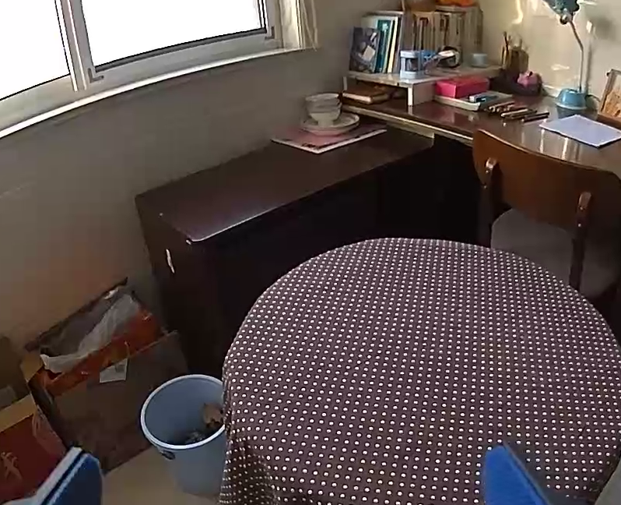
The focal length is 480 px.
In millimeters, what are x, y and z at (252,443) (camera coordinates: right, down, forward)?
(-65, 216, 512)

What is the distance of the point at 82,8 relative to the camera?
3.757 feet

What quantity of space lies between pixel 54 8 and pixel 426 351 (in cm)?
134.4

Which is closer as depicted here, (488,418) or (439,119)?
(488,418)

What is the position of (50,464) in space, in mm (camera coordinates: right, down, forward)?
(-794, 624, 1201)

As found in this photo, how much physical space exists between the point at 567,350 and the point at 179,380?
3.192 feet

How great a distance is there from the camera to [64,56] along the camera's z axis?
4.002ft

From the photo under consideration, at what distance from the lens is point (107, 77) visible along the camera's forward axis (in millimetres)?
1285

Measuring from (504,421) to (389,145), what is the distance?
1.169 m

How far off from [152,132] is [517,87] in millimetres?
1421

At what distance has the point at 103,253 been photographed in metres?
1.372

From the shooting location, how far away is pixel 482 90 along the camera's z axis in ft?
5.430

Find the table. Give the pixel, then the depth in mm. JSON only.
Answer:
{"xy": [426, 389], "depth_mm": 569}

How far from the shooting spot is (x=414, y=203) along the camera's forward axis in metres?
1.562

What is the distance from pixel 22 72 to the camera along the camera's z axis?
3.801 ft

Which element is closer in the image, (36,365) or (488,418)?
(488,418)

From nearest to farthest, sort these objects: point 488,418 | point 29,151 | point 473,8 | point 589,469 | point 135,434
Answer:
point 589,469
point 488,418
point 29,151
point 135,434
point 473,8

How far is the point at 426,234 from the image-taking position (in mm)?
1671
